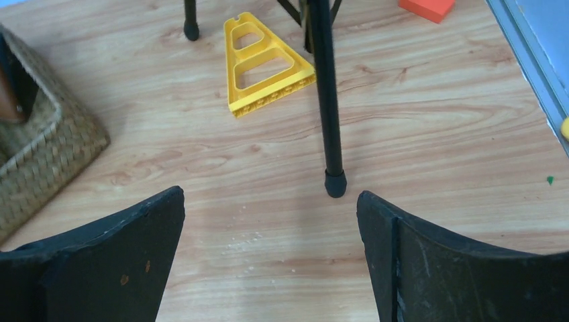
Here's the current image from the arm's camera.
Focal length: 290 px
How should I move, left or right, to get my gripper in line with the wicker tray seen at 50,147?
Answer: Left
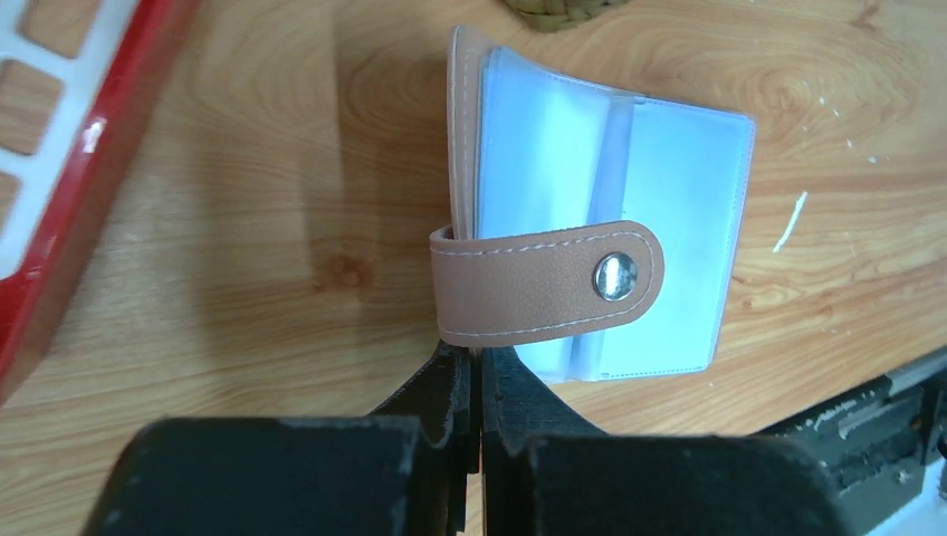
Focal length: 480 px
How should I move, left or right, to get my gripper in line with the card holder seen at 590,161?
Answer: Right
